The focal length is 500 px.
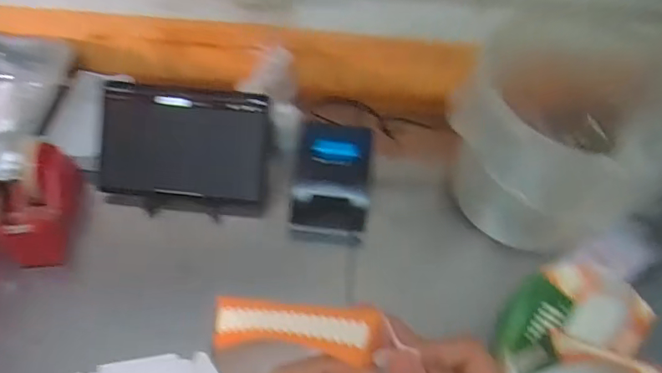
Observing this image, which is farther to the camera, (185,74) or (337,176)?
(185,74)

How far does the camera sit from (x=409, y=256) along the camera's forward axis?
2.852ft

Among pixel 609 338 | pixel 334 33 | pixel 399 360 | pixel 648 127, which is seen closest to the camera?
pixel 399 360

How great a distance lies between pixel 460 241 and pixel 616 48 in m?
0.357

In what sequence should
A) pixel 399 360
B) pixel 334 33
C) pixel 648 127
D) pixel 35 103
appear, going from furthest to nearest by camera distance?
pixel 334 33, pixel 35 103, pixel 648 127, pixel 399 360

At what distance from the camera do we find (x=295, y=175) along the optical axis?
0.728 m

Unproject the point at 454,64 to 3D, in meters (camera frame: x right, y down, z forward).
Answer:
(0.186, -0.183, 0.755)

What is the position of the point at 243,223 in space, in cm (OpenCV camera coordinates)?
(-12.8, 5.4, 73.2)

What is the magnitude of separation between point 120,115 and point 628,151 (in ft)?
2.287

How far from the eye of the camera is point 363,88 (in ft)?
2.725

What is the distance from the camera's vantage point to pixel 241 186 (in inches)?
28.92

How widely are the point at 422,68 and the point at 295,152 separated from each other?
0.796 feet

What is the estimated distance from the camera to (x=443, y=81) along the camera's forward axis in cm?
77.4

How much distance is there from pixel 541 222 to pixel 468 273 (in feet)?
0.514

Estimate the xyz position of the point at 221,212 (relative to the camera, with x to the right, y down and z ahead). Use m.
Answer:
(-0.161, 0.037, 0.736)

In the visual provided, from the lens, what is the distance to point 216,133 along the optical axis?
2.391 feet

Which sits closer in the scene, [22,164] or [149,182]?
[22,164]

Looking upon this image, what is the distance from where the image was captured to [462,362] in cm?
28.8

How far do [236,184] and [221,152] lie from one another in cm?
5.1

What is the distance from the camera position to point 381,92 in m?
0.828

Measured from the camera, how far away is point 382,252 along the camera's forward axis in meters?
0.887

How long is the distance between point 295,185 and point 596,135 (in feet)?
1.421

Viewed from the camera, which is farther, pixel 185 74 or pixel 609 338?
pixel 185 74
